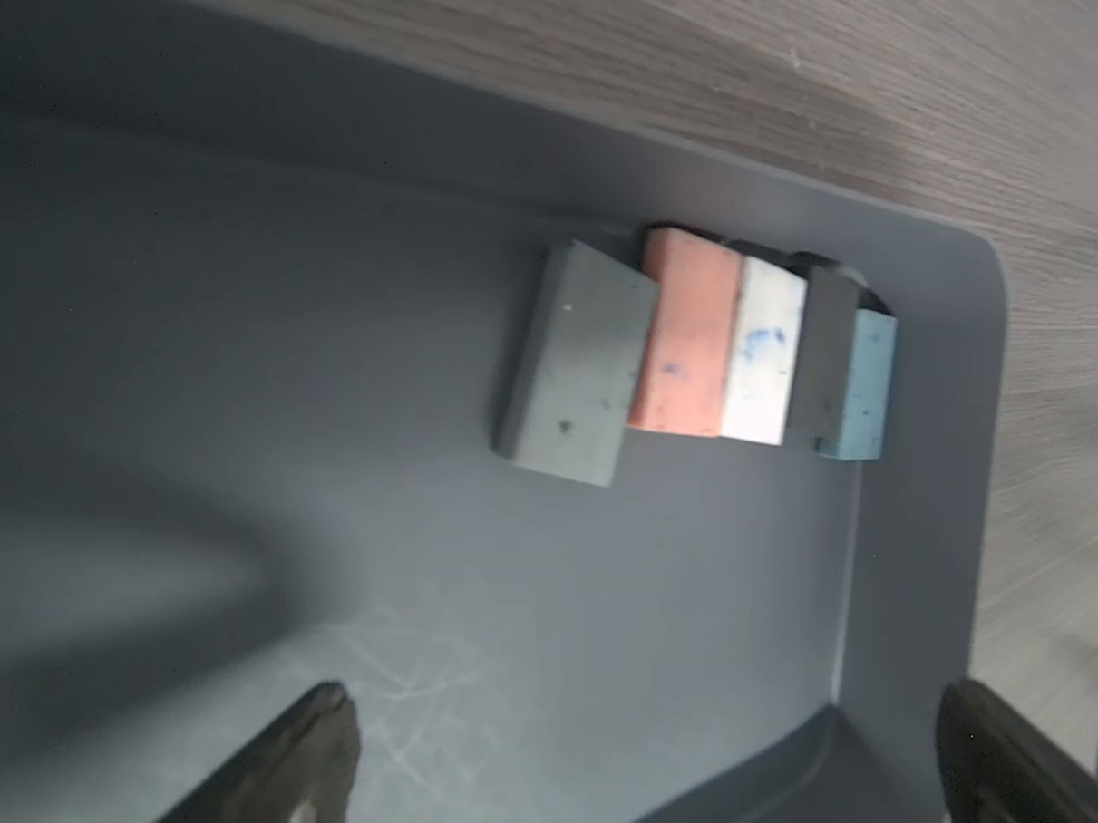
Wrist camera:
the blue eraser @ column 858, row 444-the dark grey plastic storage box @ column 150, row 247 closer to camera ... The dark grey plastic storage box.
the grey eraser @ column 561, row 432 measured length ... 4.4 centimeters.
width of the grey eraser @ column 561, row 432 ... 2.5 centimeters.
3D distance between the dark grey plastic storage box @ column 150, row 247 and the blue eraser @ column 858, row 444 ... 18.0 centimeters.
